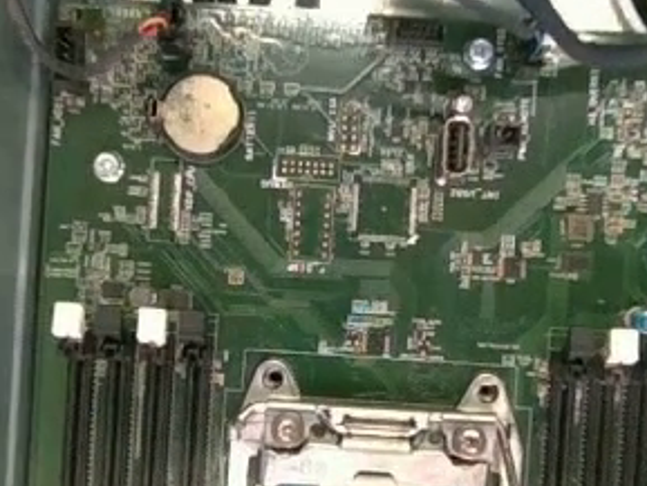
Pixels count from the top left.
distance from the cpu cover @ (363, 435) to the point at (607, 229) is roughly 8.3 centimetres
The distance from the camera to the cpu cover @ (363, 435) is 22.3 centimetres.
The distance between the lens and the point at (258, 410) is 22.6 centimetres.
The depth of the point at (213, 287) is 23.2 centimetres.
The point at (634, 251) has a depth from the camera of 23.2 centimetres.
